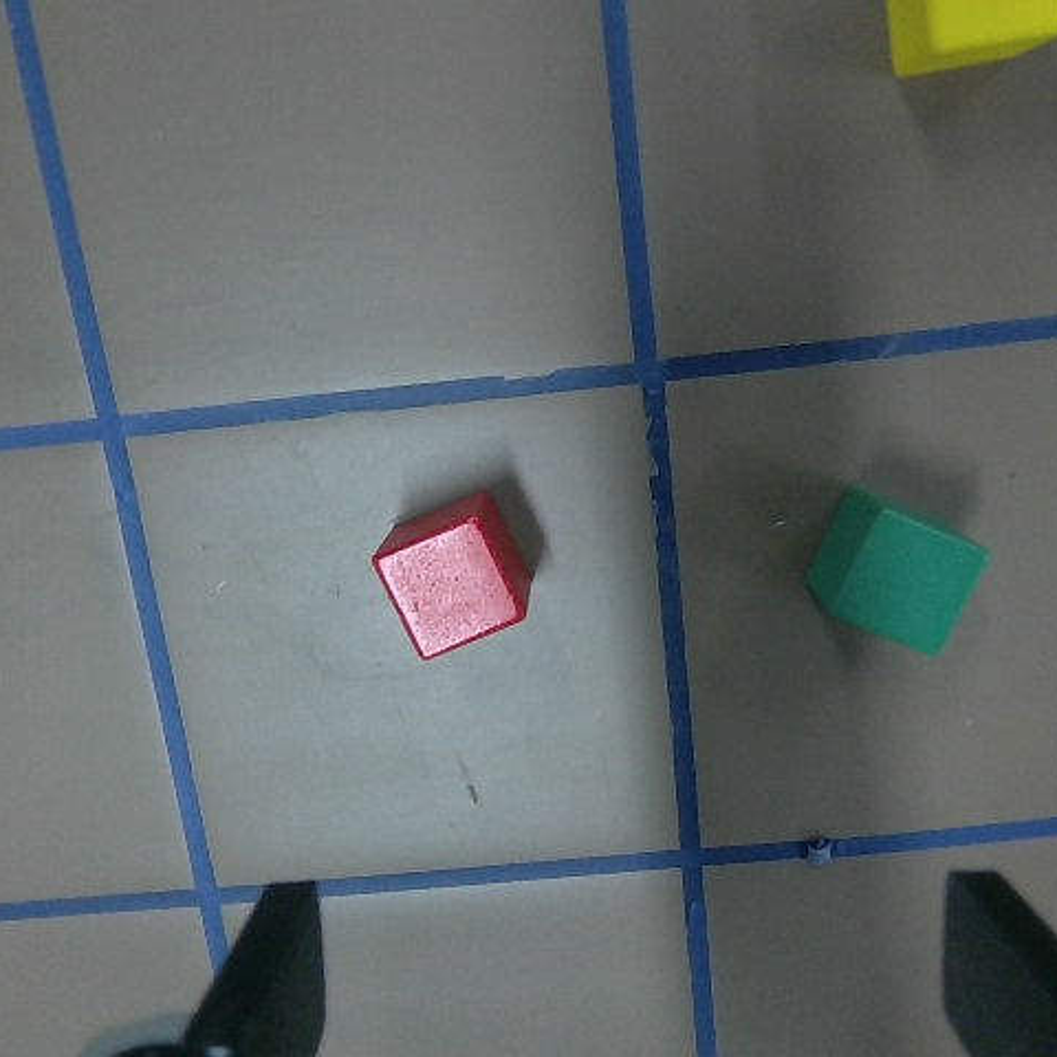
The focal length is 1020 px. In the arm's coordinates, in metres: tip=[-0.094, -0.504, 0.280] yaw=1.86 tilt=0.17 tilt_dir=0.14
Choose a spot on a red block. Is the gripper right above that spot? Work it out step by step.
Red block: at (454, 571)
Going straight down, the gripper lands at: (589, 479)
Offset right in the picture ≈ -0.056 m
Offset up in the picture ≈ -0.027 m
Picture right, in the arm's axes = (cos(yaw), sin(yaw)) = (cos(1.86), sin(1.86)) = (-0.285, 0.958)
Picture up, in the arm's axes = (-sin(yaw), cos(yaw)) = (-0.958, -0.285)
Move = offset right × picture right + offset up × picture up = -0.056 × (-0.285, 0.958) + (-0.027) × (-0.958, -0.285) = (0.042, -0.046) m
Target = tip + move = (-0.094, -0.504) + (0.042, -0.046) = (-0.052, -0.550) m
Distance to move = √(0.042² + (-0.046)²) = 0.062 m
Lined up (within 0.02 m)? 0.062 ≥ 0.02, so no
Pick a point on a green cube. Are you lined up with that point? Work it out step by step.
Green cube: at (895, 573)
Going straight down, the gripper lands at: (589, 479)
Offset right in the picture ≈ 0.124 m
Offset up in the picture ≈ -0.031 m
Picture right, in the arm's axes = (cos(yaw), sin(yaw)) = (cos(1.86), sin(1.86)) = (-0.285, 0.958)
Picture up, in the arm's axes = (-sin(yaw), cos(yaw)) = (-0.958, -0.285)
Move = offset right × picture right + offset up × picture up = 0.124 × (-0.285, 0.958) + (-0.031) × (-0.958, -0.285) = (-0.006, 0.128) m
Target = tip + move = (-0.094, -0.504) + (-0.006, 0.128) = (-0.100, -0.376) m
Distance to move = √((-0.006)² + 0.128²) = 0.128 m
Lined up (within 0.02 m)? 0.128 ≥ 0.02, so no
